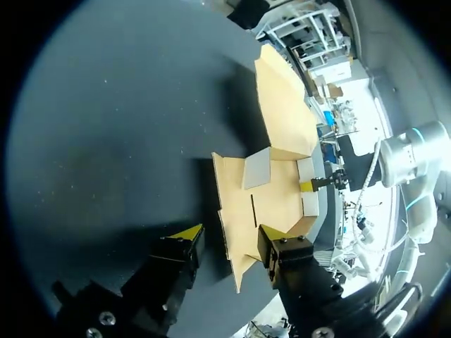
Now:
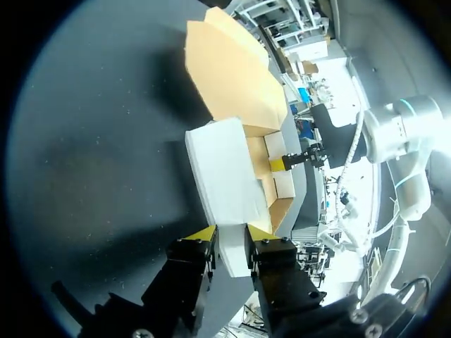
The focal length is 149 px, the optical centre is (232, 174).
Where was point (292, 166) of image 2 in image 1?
[319, 188]
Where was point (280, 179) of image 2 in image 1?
[307, 199]
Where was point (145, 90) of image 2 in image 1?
[217, 114]
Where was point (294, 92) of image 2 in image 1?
[320, 115]
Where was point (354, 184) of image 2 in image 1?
[372, 210]
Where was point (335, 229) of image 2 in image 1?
[349, 255]
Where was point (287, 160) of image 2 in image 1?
[315, 183]
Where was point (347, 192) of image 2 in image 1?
[364, 218]
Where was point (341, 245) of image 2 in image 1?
[353, 270]
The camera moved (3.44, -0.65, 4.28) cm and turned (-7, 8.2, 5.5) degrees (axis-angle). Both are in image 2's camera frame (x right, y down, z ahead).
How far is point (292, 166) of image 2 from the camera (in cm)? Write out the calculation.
In image 1: (319, 188)
Lens distortion: too large to triangulate
Depth by eye ≈ 26.1 cm
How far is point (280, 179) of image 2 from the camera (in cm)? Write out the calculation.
In image 1: (307, 199)
Lens distortion: too large to triangulate
Depth by eye ≈ 28.6 cm
